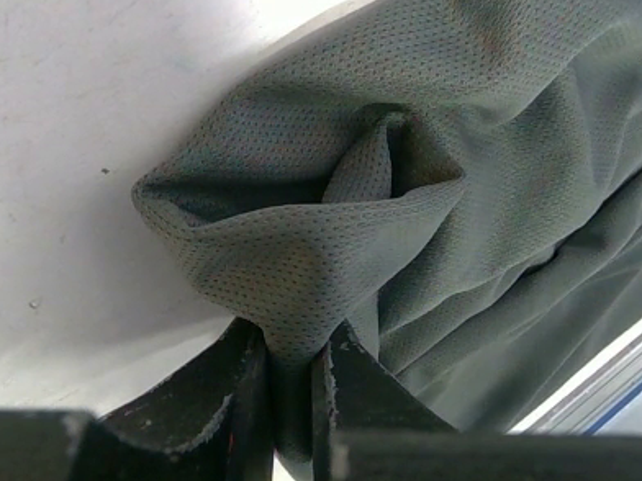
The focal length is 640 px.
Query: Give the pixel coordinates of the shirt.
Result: x=541, y=79
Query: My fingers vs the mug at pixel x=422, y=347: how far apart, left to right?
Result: This image doesn't seem to have a mug in it.
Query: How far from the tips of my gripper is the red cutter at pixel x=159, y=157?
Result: I don't see a red cutter.
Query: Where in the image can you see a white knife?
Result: I can't answer that: there isn't a white knife in the photo.
